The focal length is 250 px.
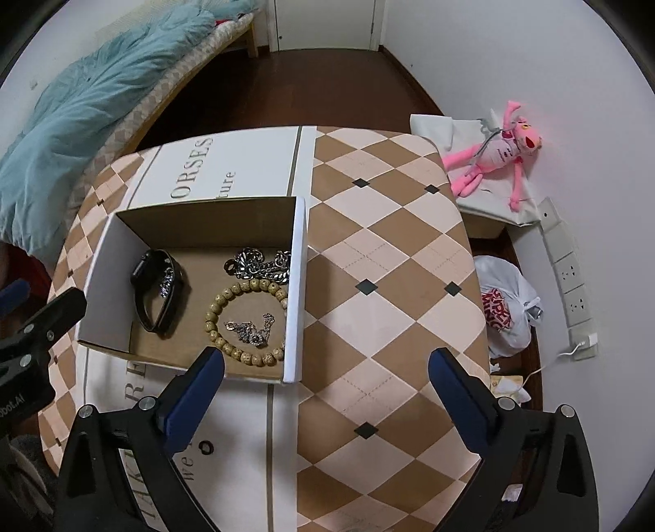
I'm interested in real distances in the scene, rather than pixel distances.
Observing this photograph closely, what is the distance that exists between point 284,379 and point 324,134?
297mm

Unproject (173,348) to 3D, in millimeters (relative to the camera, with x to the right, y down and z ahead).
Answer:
(-134, 62, 188)

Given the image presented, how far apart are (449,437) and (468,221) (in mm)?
613

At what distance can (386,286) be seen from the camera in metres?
0.214

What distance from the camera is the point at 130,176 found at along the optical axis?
0.899ft

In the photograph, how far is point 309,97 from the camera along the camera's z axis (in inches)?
42.81

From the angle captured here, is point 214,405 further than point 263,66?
No

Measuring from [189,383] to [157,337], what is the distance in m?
0.156

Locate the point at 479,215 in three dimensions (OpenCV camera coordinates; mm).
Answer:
(414, -168, 571)

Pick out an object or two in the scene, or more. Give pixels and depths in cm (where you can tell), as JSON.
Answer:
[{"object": "pink plush toy", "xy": [498, 154], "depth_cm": 52.6}, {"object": "small dark ring", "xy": [206, 447]}, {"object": "wooden bead bracelet", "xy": [246, 319]}]

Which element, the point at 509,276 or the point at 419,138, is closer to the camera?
the point at 419,138

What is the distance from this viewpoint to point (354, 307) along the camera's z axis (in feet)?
0.680

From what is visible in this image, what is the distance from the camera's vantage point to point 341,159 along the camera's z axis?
0.898 feet

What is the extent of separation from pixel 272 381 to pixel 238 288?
107 millimetres

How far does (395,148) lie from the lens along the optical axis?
28.5 centimetres

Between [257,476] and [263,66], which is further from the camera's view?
[263,66]

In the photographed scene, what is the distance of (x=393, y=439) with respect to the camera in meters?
0.165

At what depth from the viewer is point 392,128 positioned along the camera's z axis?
3.258 ft
